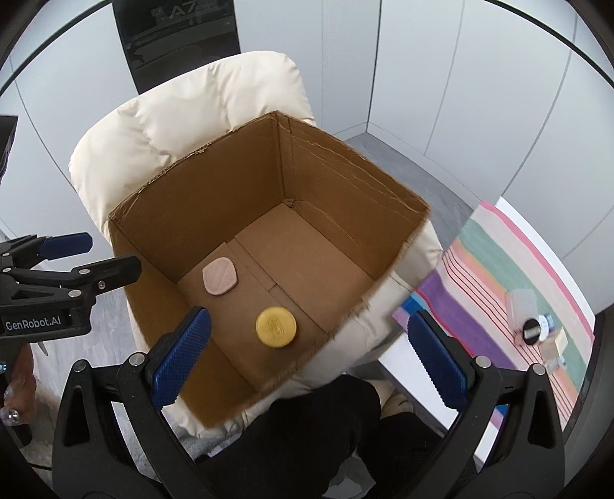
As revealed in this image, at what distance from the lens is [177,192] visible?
0.955 feet

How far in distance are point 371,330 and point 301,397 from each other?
0.543 ft

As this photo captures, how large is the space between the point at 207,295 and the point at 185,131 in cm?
31.0

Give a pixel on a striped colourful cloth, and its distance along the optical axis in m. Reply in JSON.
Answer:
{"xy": [499, 276], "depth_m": 0.355}

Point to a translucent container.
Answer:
(520, 305)

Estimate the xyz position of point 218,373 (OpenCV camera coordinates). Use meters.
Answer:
(-0.113, 0.166, 0.251)

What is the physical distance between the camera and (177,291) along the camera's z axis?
1.242 ft

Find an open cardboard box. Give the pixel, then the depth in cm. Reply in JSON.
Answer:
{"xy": [345, 169], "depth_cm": 30.3}

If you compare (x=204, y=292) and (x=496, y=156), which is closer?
(x=204, y=292)

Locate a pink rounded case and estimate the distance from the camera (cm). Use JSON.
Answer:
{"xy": [219, 276], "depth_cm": 38.8}

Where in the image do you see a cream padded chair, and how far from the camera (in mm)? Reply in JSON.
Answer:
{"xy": [184, 115], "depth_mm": 353}

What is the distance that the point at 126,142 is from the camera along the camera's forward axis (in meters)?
0.30

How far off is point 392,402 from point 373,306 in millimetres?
415

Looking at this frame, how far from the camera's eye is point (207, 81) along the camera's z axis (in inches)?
13.67

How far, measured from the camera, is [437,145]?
100.4cm

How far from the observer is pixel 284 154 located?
0.38 metres

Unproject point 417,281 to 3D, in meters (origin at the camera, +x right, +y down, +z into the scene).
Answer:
(0.188, 0.067, 0.372)

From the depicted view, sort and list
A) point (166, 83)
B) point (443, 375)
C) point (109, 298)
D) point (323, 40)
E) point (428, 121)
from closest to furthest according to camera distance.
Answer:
point (443, 375), point (166, 83), point (323, 40), point (109, 298), point (428, 121)

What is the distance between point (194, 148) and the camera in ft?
1.31

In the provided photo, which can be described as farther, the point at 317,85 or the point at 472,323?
the point at 317,85

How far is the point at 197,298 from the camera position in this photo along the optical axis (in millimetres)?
385

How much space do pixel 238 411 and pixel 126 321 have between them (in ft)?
3.25

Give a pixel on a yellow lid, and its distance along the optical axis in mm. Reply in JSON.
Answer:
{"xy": [276, 327], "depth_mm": 300}
